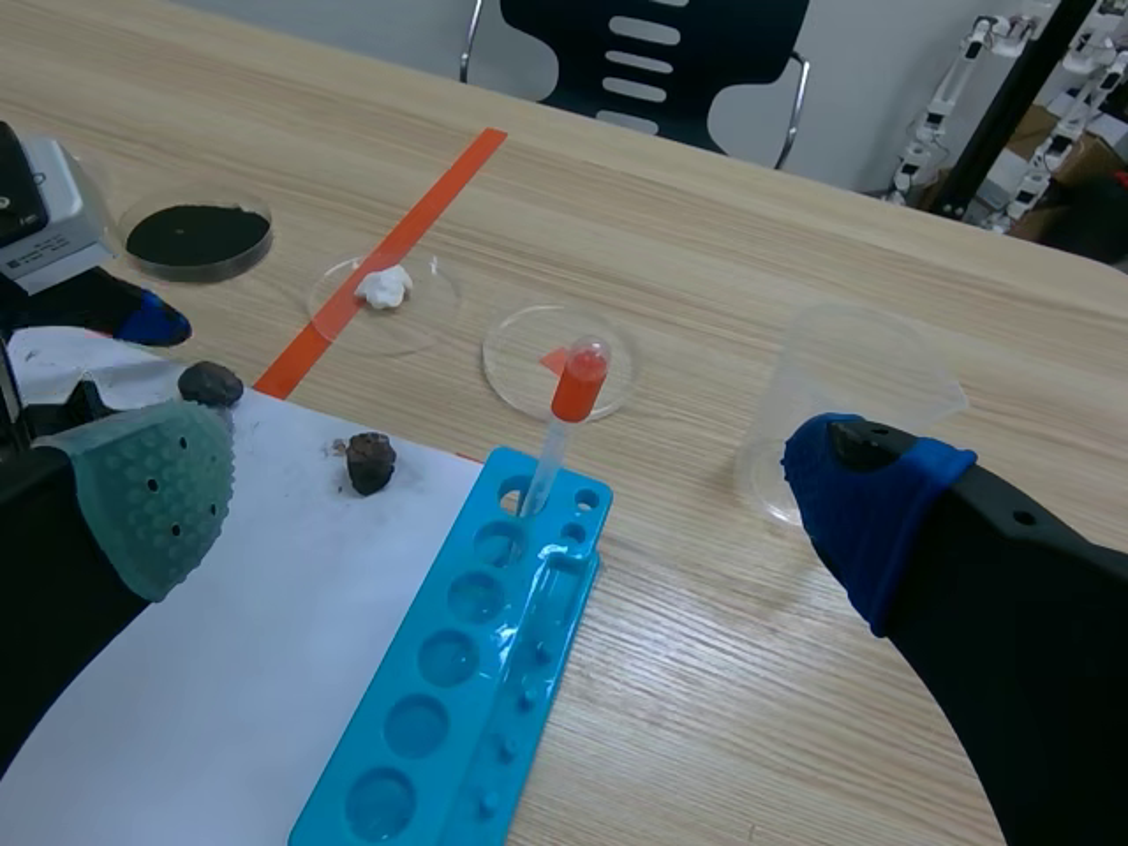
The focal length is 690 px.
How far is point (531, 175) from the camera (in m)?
0.531
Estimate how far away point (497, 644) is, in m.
0.224
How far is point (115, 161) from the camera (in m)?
0.475
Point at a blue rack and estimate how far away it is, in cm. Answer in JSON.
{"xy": [478, 653], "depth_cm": 22.1}
